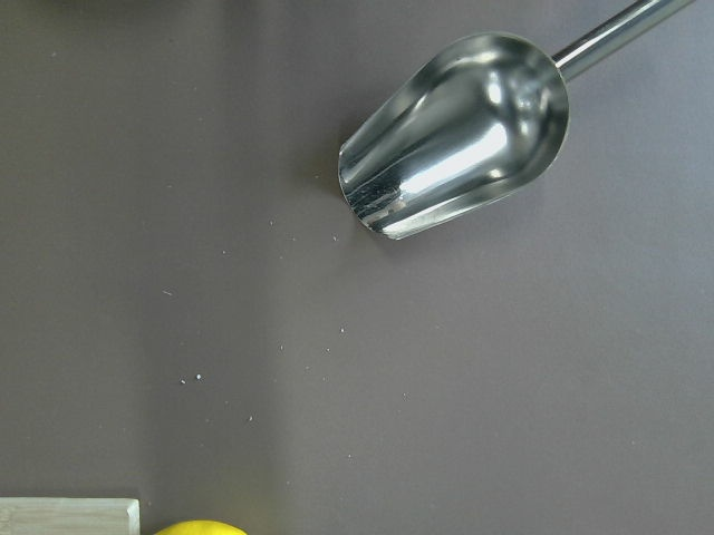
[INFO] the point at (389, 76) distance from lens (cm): 34.7
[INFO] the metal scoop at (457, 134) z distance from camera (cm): 32.2
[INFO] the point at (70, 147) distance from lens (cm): 34.2
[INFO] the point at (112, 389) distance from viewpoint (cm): 34.8
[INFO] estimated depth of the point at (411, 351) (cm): 35.3
